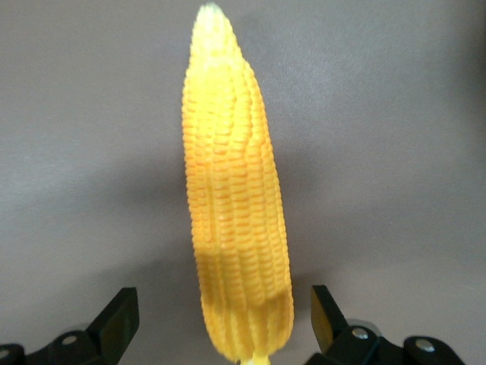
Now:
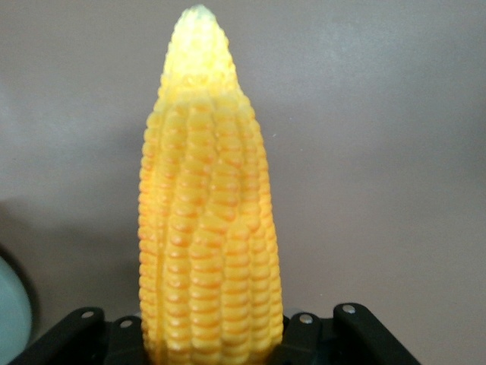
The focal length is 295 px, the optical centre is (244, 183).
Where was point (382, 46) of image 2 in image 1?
out of view
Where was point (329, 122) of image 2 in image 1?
[56, 105]
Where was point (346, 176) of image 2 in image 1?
[111, 202]
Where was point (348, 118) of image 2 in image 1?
[87, 94]
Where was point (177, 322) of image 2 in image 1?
moved
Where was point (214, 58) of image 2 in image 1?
moved
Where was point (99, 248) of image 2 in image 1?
out of view
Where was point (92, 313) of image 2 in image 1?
on the gripper
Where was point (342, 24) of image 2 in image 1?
out of view
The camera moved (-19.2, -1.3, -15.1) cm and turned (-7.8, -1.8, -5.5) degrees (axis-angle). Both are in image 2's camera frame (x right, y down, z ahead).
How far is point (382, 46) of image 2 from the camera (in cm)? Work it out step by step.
In image 1: out of view, so can't triangulate
Depth by eye: about 29.2 cm
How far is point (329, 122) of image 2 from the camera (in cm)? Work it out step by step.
In image 1: (56, 105)
Lens distortion: small
Without the rotation = (56, 105) rotated by (7.8, 1.8, 5.5) degrees = (70, 44)
Parallax in x = 70 - 329 = -259 px
Pixels from centre = 70 - 244 = -174 px
Depth = (focal length * move right - pixels from centre * move ahead) / parallax = (295 * (-19.2) - (-174) * (-15.1)) / (-259) = (-5664 - 2627.4) / (-259) = -8291.4 / (-259) = 32.0 cm
